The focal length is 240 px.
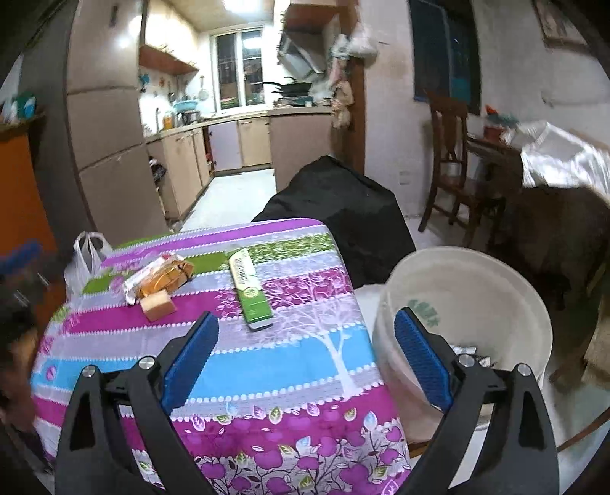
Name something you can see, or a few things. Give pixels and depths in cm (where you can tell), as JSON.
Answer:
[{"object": "small tan block", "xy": [158, 308], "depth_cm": 28.8}, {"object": "white bucket", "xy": [466, 300], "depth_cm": 32.8}, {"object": "green flat box", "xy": [249, 290], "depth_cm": 31.5}, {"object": "wooden chair", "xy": [462, 184], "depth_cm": 114.7}, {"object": "white plastic bag", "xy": [85, 259]}, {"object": "orange snack wrapper", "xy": [159, 275], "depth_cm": 33.2}]

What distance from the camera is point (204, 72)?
7.814 feet

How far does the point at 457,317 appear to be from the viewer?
0.352m

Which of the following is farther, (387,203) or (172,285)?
(387,203)

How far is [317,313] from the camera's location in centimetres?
30.6

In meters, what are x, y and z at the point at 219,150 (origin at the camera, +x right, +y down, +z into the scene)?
(-1.175, -1.340, 2.769)

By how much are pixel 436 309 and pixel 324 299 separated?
0.711 feet

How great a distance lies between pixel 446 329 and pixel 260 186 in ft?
7.777

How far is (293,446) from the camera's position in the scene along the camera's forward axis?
0.164 meters

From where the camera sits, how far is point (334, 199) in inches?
46.43

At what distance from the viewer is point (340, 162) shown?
56.27 inches

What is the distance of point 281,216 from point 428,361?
49.35 inches

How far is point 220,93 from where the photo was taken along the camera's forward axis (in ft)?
8.934

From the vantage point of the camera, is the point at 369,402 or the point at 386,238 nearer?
the point at 369,402

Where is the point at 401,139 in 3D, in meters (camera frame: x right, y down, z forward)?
(0.616, -0.731, 1.324)

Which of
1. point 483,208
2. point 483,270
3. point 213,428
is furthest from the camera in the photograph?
point 483,208

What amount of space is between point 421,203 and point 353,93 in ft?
3.107

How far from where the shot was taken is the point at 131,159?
2.886ft
